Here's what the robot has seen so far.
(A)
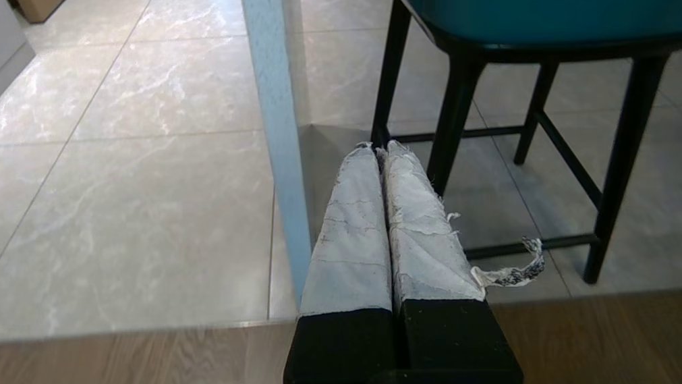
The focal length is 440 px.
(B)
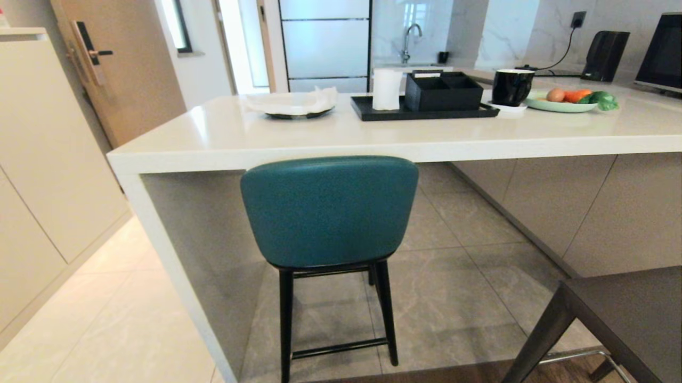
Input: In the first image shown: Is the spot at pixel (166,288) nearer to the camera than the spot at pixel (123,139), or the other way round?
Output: the spot at pixel (166,288)
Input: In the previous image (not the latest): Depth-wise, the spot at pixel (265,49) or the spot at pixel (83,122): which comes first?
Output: the spot at pixel (265,49)
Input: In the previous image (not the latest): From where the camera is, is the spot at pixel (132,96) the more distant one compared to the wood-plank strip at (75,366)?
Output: yes
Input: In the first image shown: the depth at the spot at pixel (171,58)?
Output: 5.1 ft
